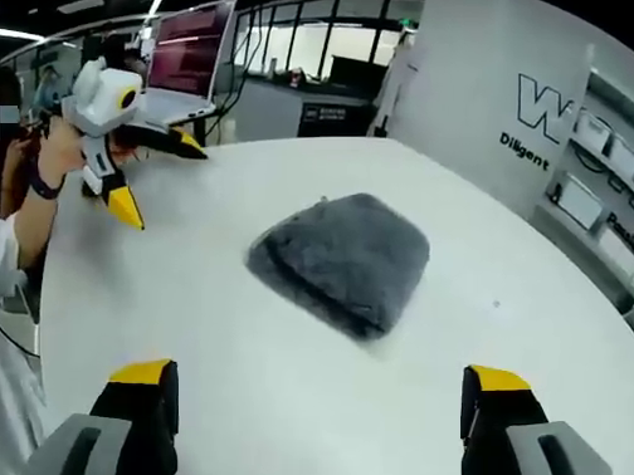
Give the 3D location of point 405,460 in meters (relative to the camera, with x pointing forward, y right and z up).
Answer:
(0.172, 0.084, -0.208)

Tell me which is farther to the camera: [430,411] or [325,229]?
[325,229]

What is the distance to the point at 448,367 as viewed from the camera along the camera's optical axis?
26.4cm

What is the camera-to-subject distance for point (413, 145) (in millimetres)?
2498

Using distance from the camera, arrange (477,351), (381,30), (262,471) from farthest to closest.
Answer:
(381,30) → (477,351) → (262,471)

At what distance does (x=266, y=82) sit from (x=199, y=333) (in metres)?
2.574

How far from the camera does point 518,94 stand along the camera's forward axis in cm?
159.6

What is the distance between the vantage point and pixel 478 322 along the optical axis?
329 mm

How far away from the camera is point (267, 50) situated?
4448mm

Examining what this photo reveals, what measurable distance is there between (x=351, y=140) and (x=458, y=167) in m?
1.892

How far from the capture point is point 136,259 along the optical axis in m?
0.302

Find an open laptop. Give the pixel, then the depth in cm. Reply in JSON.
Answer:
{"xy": [186, 65], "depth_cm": 45.0}

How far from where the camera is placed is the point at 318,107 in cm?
211.8

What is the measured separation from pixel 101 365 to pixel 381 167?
0.767 m

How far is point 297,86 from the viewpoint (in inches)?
81.38

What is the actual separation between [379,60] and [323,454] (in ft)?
12.948

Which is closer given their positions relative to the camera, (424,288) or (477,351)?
(477,351)

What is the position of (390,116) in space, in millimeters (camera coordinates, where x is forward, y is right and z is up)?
(2527, 777, 1291)
